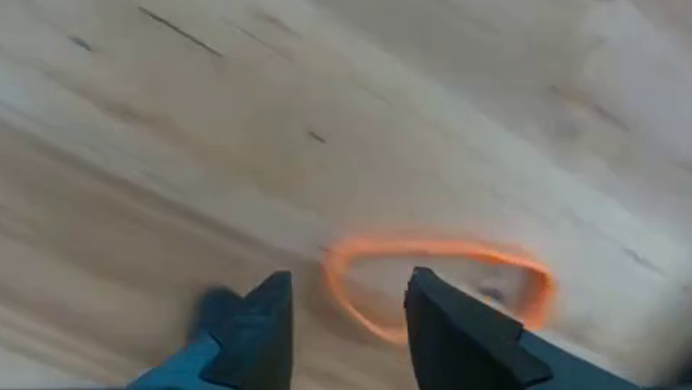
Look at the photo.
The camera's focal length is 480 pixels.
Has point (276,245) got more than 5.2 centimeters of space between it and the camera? Yes.
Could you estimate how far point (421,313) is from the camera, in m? Roughly 0.091 meters.
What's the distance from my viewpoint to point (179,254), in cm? Roughly 12.2 centimeters.
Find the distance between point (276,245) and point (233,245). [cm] Roughly 1.1 centimeters.
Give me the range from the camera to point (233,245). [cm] Roughly 12.5 centimeters.
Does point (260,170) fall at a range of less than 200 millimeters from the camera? Yes.
